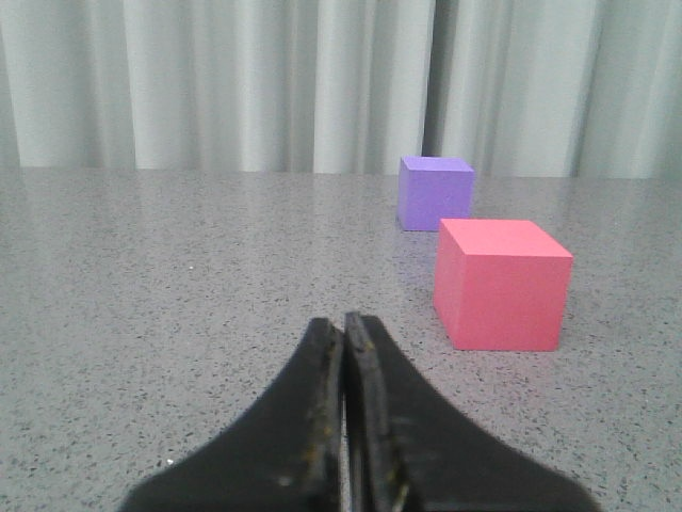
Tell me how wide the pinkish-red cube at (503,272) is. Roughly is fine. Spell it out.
Eighty-two millimetres
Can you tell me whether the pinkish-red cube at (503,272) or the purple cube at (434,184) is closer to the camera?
The pinkish-red cube
